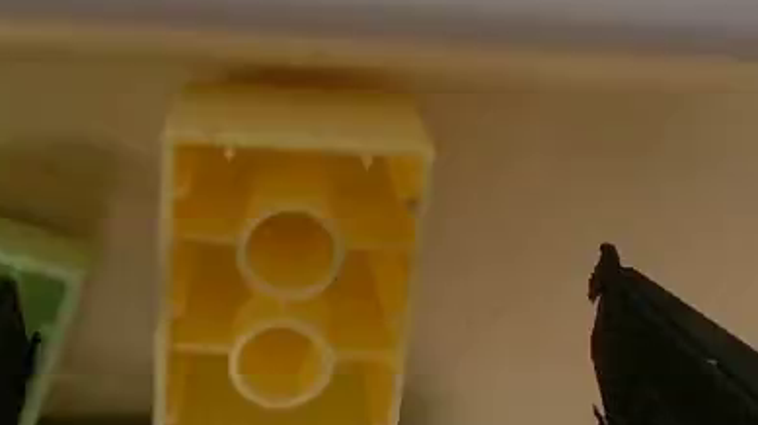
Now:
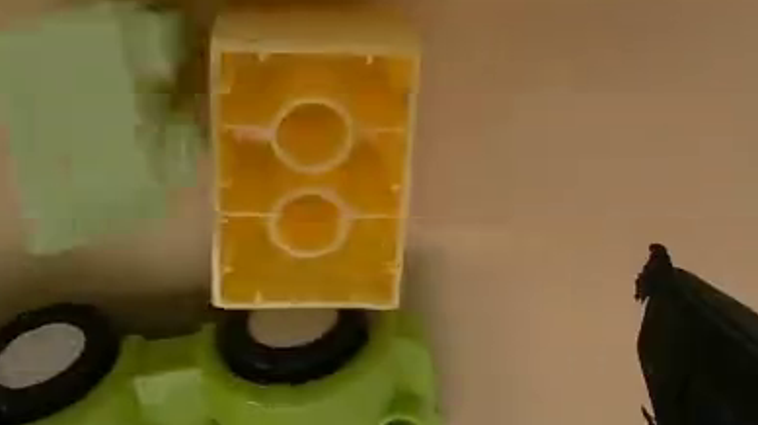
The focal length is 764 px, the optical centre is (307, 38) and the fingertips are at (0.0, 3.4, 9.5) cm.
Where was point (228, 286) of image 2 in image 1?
out of view
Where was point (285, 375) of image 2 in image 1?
out of view
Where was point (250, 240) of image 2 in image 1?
[203, 384]
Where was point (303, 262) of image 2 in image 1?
[270, 413]
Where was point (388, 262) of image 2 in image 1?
[379, 418]
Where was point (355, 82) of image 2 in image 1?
[348, 186]
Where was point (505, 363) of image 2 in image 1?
out of view
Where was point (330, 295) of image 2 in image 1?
out of view
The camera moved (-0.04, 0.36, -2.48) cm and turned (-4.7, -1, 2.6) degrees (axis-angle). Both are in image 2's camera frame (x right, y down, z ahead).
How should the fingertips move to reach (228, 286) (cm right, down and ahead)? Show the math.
Match in image 1: out of view, so can't triangulate
Depth by eye ~ 13.1 cm
Right of the camera = (x - centre x) * depth / focal length = (228 - 307) * 13.1 / 764 = -1.4 cm
Down from the camera = (y - centre y) * depth / focal length = (286 - 38) * 13.1 / 764 = 4.3 cm
Offset = (right, down, depth) - fingertips = (-1.4, 4.3, 13.1) - (0.0, 3.4, 9.5) = (-1.4, 0.9, 3.6) cm
Between the fingers? no
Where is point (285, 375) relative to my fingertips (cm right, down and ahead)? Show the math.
Match in image 1: out of view, so can't triangulate
Depth by eye ~ 13.6 cm
Right of the camera = (x - centre x) * depth / focal length = (285 - 307) * 13.6 / 764 = -0.4 cm
Down from the camera = (y - centre y) * depth / focal length = (375 - 38) * 13.6 / 764 = 6.0 cm
Offset = (right, down, depth) - fingertips = (-0.4, 6.0, 13.6) - (0.0, 3.4, 9.5) = (-0.4, 2.6, 4.1) cm
Between the fingers? no
